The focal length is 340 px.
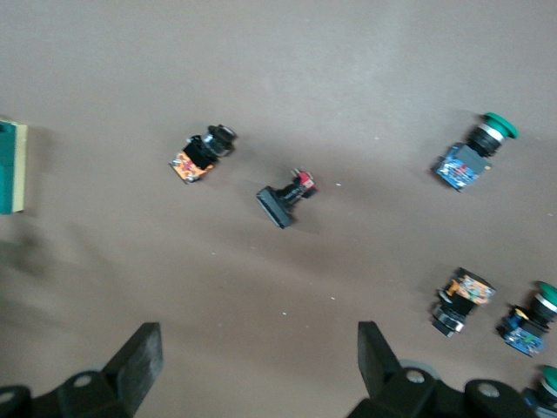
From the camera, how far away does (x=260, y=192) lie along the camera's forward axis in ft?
1.24

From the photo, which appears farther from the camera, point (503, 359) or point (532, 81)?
point (503, 359)

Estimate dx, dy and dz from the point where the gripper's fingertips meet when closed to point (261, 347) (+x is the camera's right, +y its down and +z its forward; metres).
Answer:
(-0.016, 0.128, 0.297)

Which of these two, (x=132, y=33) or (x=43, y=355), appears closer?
(x=132, y=33)

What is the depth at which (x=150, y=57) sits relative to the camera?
0.39m

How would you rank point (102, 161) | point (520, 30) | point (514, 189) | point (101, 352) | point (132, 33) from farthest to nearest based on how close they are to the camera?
point (101, 352), point (102, 161), point (132, 33), point (514, 189), point (520, 30)

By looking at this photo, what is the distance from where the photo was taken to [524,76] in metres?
0.33

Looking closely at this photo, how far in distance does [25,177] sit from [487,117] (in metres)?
0.57

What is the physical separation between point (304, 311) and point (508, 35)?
37.6 cm

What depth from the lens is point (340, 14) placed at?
0.35m

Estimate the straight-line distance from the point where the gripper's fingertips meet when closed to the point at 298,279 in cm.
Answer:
26.7

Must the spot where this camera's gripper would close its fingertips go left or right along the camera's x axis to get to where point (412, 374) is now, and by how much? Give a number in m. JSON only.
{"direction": "right", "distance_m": 0.053}

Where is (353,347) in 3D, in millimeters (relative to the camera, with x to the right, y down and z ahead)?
(95, 178, 438)

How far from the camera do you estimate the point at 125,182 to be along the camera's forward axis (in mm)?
433

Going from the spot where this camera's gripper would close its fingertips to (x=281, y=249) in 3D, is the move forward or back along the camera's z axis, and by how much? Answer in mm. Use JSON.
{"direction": "forward", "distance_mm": 257}

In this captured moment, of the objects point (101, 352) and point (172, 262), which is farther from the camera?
point (101, 352)

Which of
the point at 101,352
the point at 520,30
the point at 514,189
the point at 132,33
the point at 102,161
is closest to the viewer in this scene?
the point at 520,30

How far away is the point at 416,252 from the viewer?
39.5cm

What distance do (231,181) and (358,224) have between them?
0.523 feet

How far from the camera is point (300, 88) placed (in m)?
0.37

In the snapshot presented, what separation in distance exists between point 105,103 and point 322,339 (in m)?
0.41

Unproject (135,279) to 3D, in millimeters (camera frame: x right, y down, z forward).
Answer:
(-203, 97, 467)

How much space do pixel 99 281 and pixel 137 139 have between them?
215mm

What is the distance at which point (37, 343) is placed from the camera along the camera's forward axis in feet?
1.72

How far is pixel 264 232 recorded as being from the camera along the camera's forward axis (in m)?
0.42

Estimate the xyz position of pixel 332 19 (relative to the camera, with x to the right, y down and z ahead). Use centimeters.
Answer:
(5.4, -20.0, 35.0)

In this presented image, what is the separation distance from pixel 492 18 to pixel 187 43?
1.041 ft
